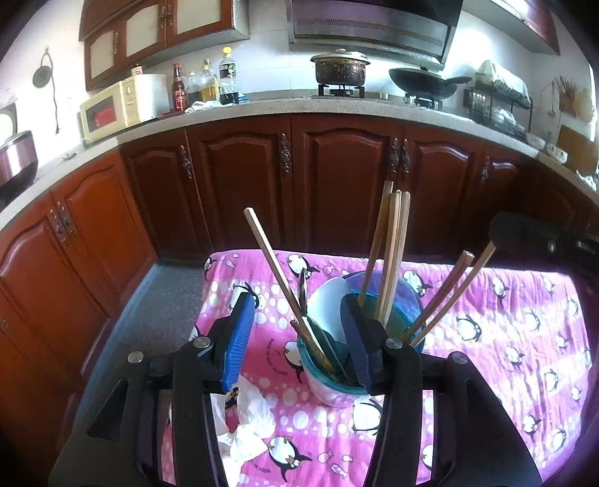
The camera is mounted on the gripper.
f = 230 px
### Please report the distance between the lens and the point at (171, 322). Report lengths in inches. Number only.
35.6

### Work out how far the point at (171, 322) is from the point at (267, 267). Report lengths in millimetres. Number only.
812

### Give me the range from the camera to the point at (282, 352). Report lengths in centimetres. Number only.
29.2

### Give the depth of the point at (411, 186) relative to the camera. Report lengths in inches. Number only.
31.6

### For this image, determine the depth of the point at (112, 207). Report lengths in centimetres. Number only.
77.4

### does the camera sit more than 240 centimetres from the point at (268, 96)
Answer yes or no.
No

